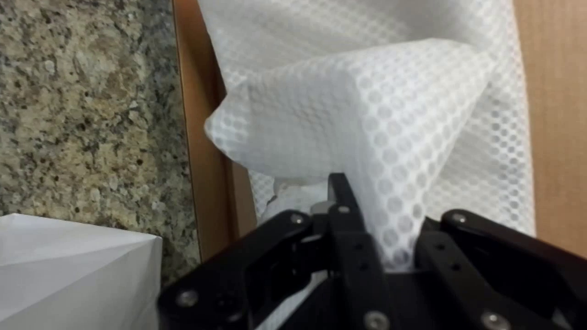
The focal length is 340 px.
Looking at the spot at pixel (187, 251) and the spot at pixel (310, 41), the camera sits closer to the spot at pixel (310, 41).
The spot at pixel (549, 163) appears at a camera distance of 0.230 meters.
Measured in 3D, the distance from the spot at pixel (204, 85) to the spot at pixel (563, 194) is 0.261 meters.
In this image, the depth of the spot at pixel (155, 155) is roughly 0.280 meters.
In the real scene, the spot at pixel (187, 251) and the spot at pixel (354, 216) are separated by 0.199 meters, point to point.
